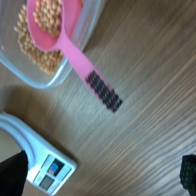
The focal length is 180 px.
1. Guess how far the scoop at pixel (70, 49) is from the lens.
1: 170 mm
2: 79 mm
1
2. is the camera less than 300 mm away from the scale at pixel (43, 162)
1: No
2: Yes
1
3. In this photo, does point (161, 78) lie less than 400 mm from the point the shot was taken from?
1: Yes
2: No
1
